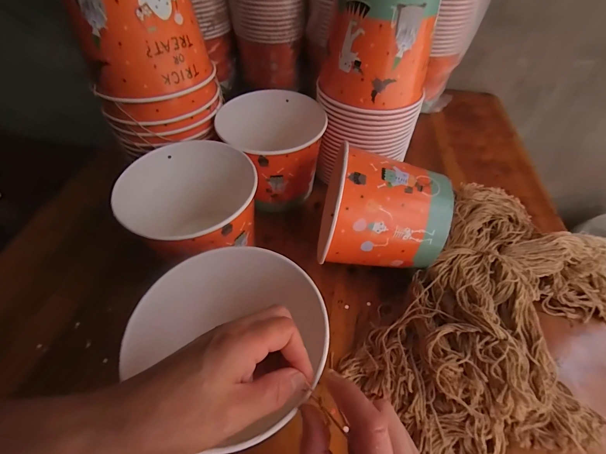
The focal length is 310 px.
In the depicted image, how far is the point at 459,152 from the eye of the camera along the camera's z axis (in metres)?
0.62

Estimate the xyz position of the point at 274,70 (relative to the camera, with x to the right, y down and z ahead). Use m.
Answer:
(-0.063, -0.350, 0.682)

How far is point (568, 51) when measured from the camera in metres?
0.69

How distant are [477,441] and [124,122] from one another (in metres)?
0.53

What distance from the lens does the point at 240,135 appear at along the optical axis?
442mm

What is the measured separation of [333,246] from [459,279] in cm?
15.5

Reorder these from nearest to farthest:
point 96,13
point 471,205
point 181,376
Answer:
point 181,376 < point 96,13 < point 471,205

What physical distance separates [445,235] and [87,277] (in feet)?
1.60

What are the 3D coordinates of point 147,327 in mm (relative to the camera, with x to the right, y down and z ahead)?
(-131, 84, 258)

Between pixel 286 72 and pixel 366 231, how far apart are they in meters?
0.50

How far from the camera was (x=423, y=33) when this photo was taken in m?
0.38

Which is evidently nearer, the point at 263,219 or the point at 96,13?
the point at 96,13

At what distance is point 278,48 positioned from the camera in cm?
64.3

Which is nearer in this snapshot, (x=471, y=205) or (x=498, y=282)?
(x=498, y=282)

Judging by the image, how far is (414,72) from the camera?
1.339 ft

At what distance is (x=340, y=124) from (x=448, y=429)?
39.6 cm

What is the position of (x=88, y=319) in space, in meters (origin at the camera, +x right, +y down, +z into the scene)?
(-0.281, 0.121, 0.400)

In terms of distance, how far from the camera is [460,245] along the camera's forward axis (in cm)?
40.4

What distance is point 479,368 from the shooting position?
30.4 centimetres

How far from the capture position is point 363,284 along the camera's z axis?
0.43 metres

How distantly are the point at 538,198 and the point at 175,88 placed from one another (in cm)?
60.7

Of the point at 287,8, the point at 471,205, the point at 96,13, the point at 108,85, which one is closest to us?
the point at 96,13

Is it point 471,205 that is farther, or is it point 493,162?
point 493,162
